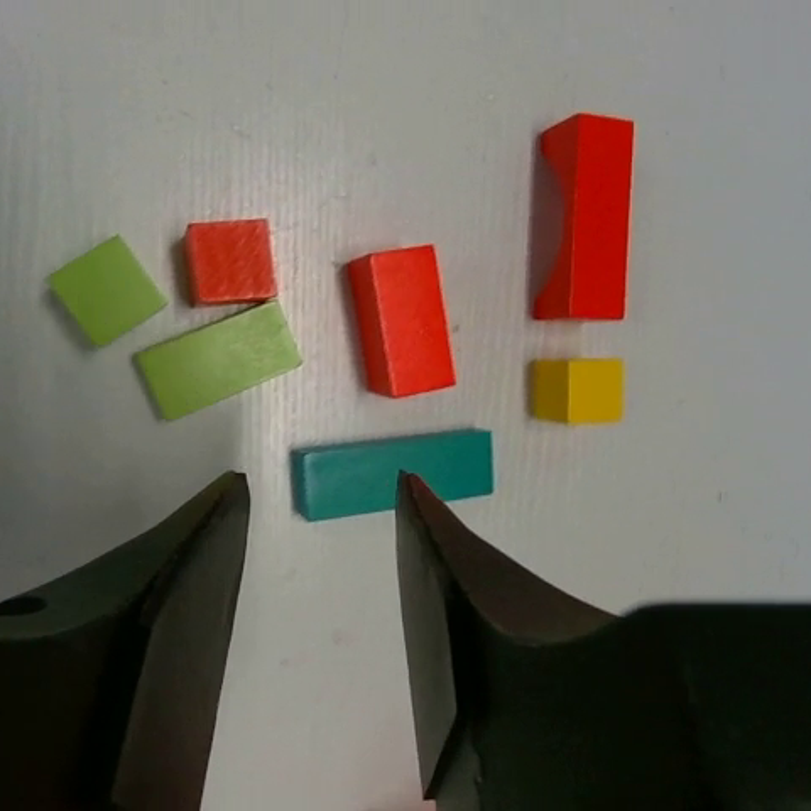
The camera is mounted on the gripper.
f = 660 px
Q1. If the arm picks up objects in order from the left of the image to the right, which does it grab first, the teal bar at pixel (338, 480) or the yellow block at pixel (578, 392)?
A. the teal bar
B. the yellow block
A1. A.

Q2. If the teal bar tows the yellow block at pixel (578, 392) behind it, which way is the pair heading in the image, right or left?
A. right
B. left
A2. B.

